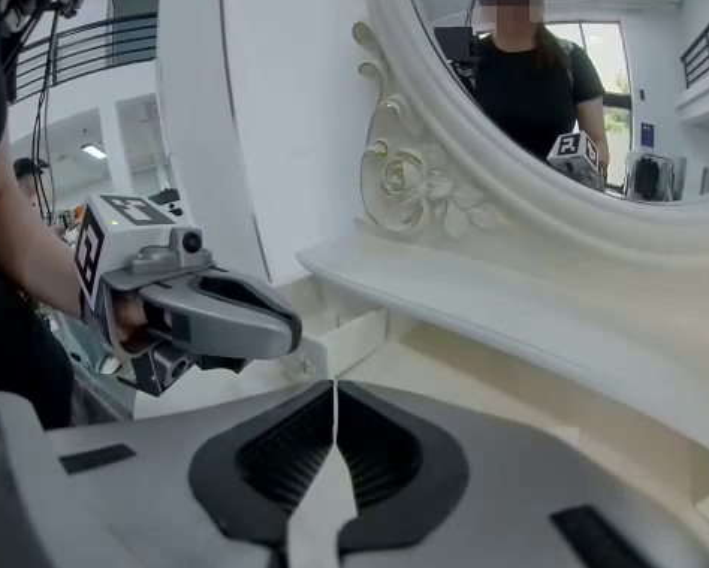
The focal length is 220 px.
camera proximity the spot at pixel x=326, y=102 vs the spot at pixel x=225, y=283: the spot at pixel x=225, y=283
farther from lens, the spot at pixel x=319, y=88 or the spot at pixel x=450, y=205: the spot at pixel x=319, y=88
the spot at pixel x=310, y=407 depth (from camera): 8.9 cm
shallower of the spot at pixel x=416, y=163 and the spot at pixel x=474, y=387: the spot at pixel x=474, y=387
3D dist the spot at pixel x=474, y=387 to the spot at pixel x=326, y=102: 52.7 cm
direct distance the spot at pixel x=319, y=88–the spot at pixel x=310, y=407: 52.9 cm
